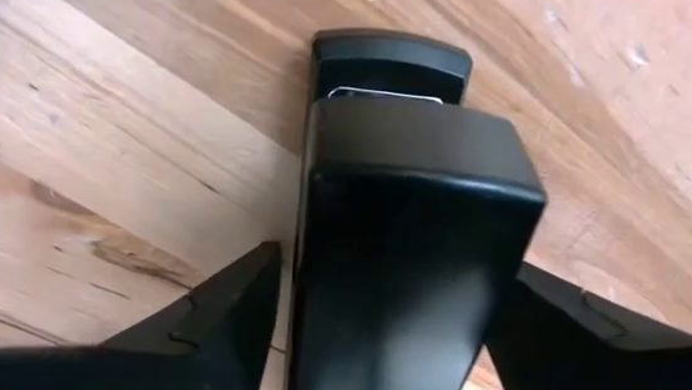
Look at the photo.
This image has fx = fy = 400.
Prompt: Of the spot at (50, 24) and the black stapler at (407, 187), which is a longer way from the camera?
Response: spot at (50, 24)

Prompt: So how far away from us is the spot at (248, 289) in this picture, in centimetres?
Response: 7.8

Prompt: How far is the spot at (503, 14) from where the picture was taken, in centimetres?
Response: 8.3

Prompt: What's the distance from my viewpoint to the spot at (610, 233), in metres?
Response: 0.112

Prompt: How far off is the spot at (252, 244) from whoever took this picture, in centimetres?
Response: 11.1

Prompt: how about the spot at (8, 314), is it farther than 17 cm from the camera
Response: No

